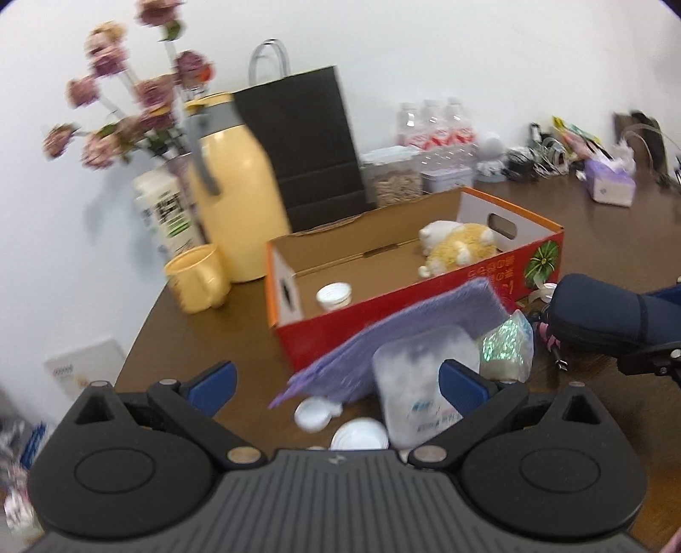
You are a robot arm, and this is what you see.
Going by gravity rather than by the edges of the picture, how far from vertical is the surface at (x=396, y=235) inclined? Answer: 1 degree
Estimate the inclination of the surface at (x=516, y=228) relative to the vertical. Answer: 13 degrees
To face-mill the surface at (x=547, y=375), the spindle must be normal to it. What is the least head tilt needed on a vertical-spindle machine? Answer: 0 degrees
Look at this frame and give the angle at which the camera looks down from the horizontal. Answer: 28 degrees
